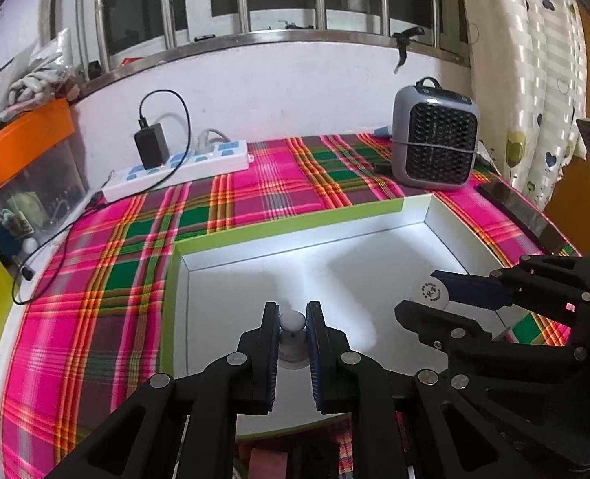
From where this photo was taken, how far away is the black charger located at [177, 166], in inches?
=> 13.1in
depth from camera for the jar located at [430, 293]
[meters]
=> 0.130m
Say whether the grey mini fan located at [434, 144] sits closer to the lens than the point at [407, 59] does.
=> yes
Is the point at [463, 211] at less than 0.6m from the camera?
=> yes
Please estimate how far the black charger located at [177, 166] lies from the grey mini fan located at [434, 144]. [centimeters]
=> 35.0cm
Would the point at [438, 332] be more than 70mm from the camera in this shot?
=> yes
